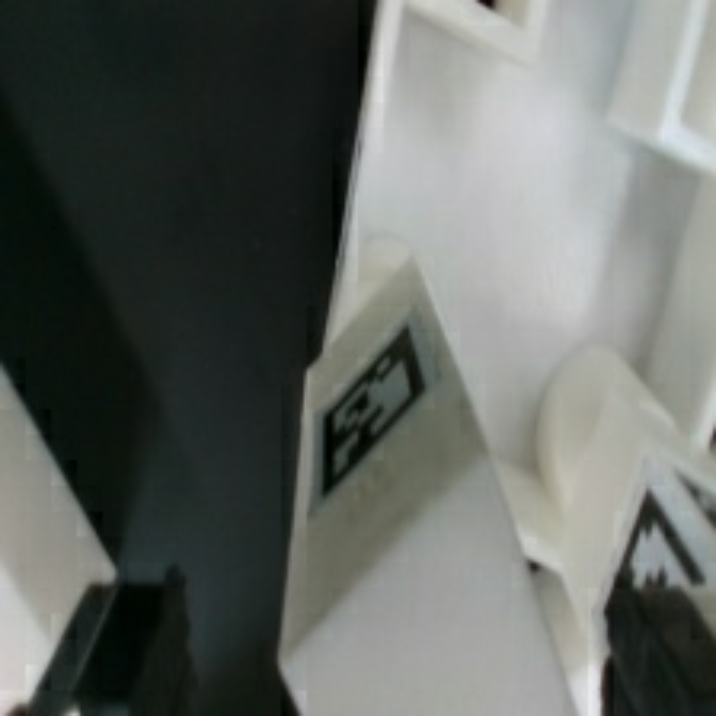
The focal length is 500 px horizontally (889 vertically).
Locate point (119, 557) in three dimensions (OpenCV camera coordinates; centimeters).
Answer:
(-7.8, 3.7, 16.3)

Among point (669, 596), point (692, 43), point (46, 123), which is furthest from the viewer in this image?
point (46, 123)

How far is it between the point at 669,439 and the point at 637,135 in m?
0.04

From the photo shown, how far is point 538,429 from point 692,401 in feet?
0.13

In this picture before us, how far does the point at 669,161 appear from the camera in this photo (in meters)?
0.15

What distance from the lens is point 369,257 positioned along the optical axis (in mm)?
141

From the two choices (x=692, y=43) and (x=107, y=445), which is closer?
(x=692, y=43)

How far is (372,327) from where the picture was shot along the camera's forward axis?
0.11 metres

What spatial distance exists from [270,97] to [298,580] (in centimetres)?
9.2

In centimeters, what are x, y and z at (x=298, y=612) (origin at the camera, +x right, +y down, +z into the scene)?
(-0.8, 1.9, 6.4)

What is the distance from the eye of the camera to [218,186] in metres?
0.14

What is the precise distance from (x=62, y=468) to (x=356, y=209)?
0.350 feet

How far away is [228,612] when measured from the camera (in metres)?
0.17

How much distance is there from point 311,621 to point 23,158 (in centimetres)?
12.6

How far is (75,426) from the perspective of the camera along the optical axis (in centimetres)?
15.4

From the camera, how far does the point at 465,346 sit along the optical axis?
0.15 metres

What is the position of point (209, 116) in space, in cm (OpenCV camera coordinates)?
(-4.2, -3.6, 13.9)

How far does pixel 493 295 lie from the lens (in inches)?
5.97

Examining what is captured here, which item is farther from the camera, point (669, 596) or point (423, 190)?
point (423, 190)

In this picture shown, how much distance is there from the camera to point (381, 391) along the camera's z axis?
8.6cm

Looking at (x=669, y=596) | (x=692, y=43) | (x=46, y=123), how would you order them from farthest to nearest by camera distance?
1. (x=46, y=123)
2. (x=692, y=43)
3. (x=669, y=596)

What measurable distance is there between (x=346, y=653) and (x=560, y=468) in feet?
0.33

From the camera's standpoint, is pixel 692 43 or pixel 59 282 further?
pixel 59 282
